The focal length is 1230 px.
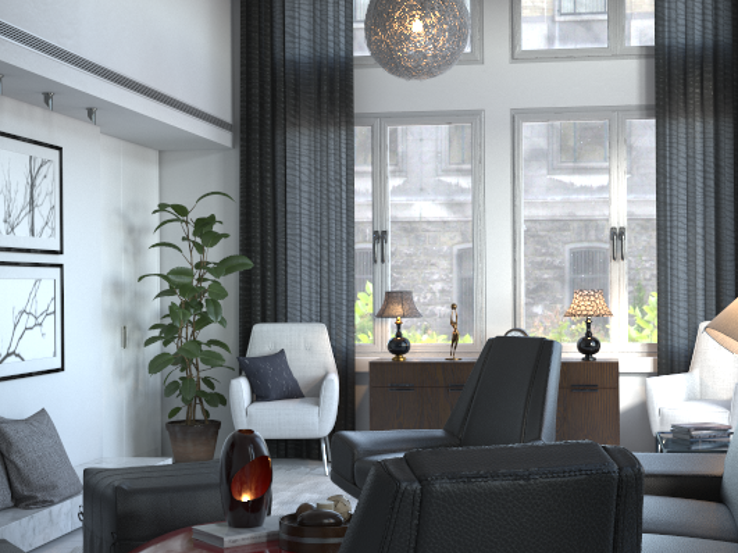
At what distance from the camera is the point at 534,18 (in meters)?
7.32

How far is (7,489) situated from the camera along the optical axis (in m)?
4.99

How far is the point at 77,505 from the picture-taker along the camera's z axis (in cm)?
527

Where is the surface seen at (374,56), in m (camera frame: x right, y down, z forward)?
(0.03, -1.04, 5.84)

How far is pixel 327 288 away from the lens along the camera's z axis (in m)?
7.35

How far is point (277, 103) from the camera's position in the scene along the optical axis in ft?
24.4

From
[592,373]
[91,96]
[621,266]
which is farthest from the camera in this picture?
[621,266]

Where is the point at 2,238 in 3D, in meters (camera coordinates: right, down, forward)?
(-1.59, -0.17, 5.43)

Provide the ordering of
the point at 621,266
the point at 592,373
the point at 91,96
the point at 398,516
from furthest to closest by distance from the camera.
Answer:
1. the point at 621,266
2. the point at 592,373
3. the point at 91,96
4. the point at 398,516

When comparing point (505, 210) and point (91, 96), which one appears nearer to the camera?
point (91, 96)

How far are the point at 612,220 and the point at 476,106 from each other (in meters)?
1.06

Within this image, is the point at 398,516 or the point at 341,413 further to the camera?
the point at 341,413

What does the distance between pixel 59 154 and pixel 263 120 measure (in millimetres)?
1742

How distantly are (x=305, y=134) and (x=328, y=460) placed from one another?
195 centimetres

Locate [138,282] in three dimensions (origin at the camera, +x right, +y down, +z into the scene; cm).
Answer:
(-136, 4, 735)

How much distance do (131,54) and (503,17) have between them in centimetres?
243

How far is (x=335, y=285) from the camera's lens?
7.36 metres

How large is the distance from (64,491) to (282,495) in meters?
1.28

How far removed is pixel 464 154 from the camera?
24.2 ft

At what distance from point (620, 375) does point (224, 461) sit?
4.09m

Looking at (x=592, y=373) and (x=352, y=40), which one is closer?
(x=592, y=373)

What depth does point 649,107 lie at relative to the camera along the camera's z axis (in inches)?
283

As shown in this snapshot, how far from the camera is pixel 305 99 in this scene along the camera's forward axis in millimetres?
7403
